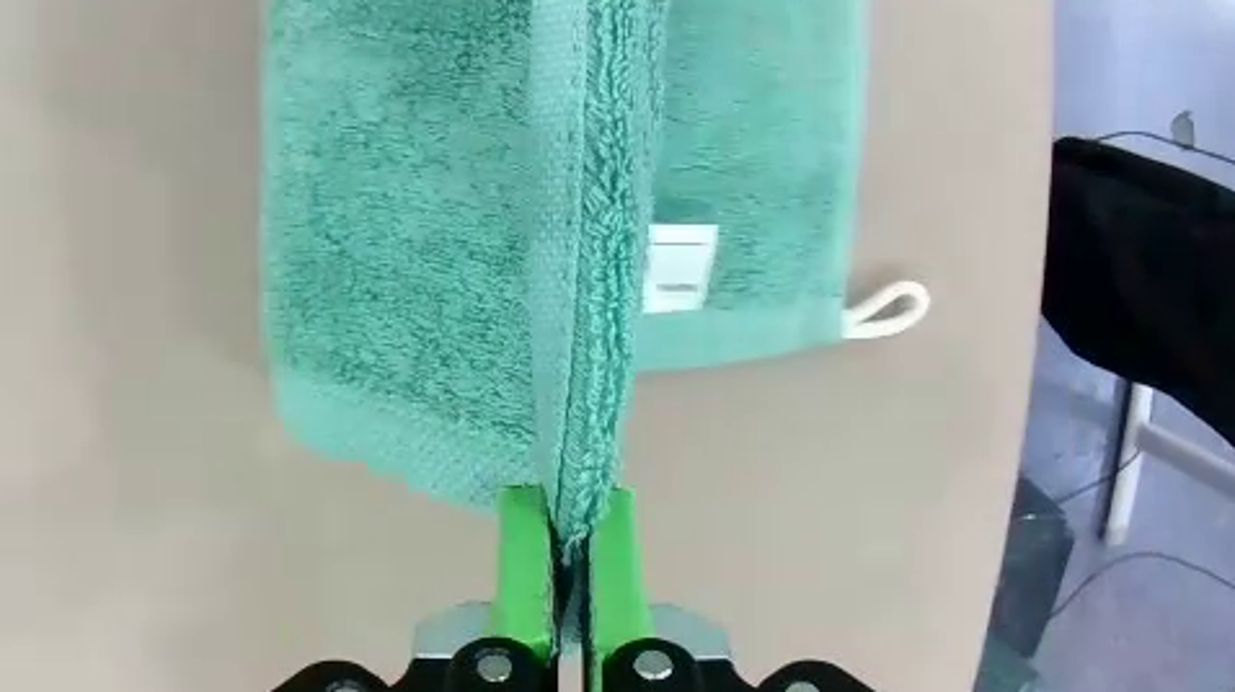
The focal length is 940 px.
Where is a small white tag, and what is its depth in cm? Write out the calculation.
Location: (680, 264)
Edges: (680, 225), (680, 311)
Size in pixels = 311 − 225 = 86 px
True size ≈ 2.6 cm
Depth = focal length × true size ÷ size in pixels = 940 × 2.6 ÷ 86 = 28.4 cm
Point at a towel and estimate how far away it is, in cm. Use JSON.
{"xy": [559, 68], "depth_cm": 12.7}
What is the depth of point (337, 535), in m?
0.277
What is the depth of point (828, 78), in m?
0.277
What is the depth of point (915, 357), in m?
0.318
